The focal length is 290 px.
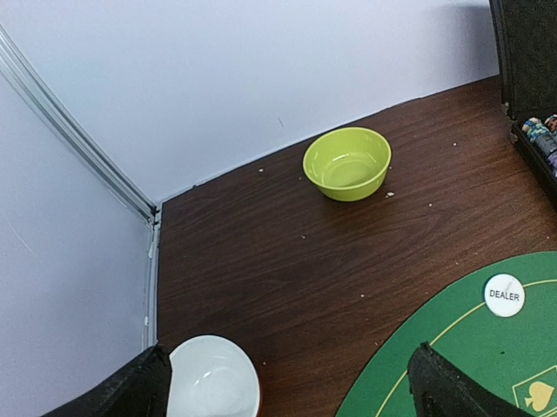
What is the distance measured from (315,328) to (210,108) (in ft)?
1.156

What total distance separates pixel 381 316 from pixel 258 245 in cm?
18.5

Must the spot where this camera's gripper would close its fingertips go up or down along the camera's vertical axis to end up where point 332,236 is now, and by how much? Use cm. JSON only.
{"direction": "up", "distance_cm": 2.8}

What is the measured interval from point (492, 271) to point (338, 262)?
0.178 m

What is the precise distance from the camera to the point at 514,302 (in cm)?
23.0

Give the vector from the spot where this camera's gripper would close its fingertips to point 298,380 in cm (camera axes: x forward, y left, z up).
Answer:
(17.6, -1.1, -11.5)

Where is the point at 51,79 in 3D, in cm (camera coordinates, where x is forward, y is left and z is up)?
(31.2, 35.8, 21.0)

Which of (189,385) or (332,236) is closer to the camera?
(189,385)

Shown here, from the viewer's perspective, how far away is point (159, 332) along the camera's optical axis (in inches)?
14.05

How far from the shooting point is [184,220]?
0.469 m

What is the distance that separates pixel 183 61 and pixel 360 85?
0.283 m

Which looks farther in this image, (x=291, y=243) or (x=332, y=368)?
(x=291, y=243)

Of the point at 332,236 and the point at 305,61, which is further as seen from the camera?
the point at 305,61

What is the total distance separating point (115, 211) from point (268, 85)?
1.121ft

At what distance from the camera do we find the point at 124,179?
48.0 cm

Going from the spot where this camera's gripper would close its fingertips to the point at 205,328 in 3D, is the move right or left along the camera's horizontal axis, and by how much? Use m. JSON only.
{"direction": "left", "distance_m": 0.102}

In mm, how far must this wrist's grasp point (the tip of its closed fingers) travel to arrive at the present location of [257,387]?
168

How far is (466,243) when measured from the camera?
0.955ft

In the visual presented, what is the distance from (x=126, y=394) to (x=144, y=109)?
0.439m

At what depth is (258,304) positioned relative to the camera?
13.26 inches

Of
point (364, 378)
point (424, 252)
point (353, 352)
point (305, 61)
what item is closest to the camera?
point (364, 378)

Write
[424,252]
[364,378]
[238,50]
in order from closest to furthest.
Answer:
1. [364,378]
2. [424,252]
3. [238,50]

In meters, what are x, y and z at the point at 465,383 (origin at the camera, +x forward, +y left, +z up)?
(0.061, -0.049, -0.046)

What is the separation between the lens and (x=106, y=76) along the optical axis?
34.2cm

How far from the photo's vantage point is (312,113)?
46.9 cm

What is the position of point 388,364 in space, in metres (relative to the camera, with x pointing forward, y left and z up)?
(0.249, -0.099, -0.143)

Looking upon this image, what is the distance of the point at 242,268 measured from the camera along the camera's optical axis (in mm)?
375
